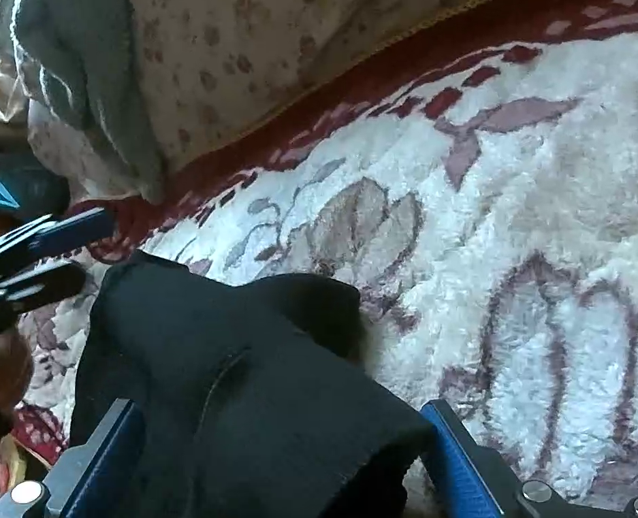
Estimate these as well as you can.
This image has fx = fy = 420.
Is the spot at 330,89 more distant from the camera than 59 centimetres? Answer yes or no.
No
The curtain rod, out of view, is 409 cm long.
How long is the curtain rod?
409 cm long
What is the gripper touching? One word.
cloth
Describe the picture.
A gripper with blue-padded jaws is at a piece of black fabric lying on a fluffy white and maroon floral blanket, with a grey cloth in the top left corner.
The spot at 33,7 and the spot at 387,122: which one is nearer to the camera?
spot at 387,122
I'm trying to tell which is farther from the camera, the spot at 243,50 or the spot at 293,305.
spot at 243,50
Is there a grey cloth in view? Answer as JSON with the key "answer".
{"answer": "yes"}
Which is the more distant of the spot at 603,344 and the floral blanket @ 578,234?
floral blanket @ 578,234
